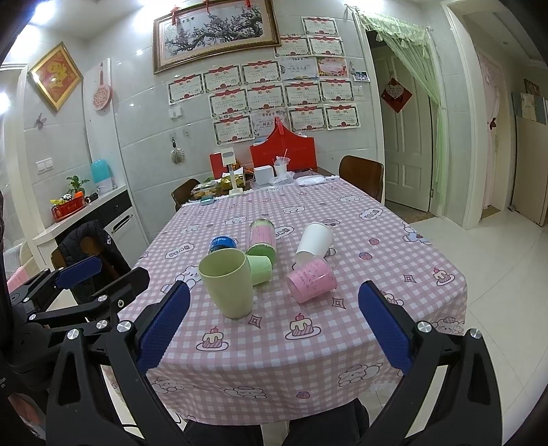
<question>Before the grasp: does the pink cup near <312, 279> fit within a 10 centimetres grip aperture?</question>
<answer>yes</answer>
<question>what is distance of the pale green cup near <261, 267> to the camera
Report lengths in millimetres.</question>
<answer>It's roughly 392 millimetres from the lens.</answer>
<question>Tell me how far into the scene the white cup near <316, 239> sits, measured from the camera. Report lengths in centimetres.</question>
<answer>42.8 centimetres or so.</answer>
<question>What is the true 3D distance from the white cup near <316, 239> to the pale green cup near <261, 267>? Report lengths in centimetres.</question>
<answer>12.7 centimetres</answer>
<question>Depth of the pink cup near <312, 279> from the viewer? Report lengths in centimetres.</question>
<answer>Approximately 32.9 centimetres.</answer>
